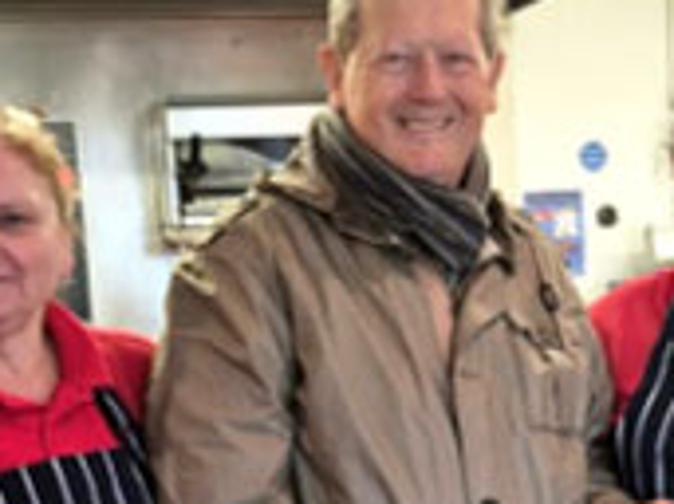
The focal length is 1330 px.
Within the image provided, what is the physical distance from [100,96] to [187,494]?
1.87 m

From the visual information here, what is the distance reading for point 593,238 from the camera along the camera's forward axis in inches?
197

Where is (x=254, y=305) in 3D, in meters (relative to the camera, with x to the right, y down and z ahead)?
(-0.09, 0.06, 1.42)

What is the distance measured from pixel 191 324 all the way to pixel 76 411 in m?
0.15

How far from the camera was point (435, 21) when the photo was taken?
1.47m

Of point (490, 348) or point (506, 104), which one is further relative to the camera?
point (506, 104)

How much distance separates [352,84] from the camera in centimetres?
150

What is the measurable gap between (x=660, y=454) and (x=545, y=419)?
0.22m

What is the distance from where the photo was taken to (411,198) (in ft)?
4.77

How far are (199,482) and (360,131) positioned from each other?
43cm

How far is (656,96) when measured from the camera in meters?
5.07

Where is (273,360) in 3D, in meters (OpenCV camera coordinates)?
(-0.07, 0.12, 1.40)

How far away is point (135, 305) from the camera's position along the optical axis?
124 inches

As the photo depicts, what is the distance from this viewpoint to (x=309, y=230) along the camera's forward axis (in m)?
1.47

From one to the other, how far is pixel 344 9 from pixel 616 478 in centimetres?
66

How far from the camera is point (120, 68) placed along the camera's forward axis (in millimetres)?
3089

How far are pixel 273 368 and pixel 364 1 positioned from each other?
0.42 m

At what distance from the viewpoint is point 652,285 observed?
1.74 m

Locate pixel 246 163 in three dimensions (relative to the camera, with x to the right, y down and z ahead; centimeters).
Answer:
(-21, -20, 311)
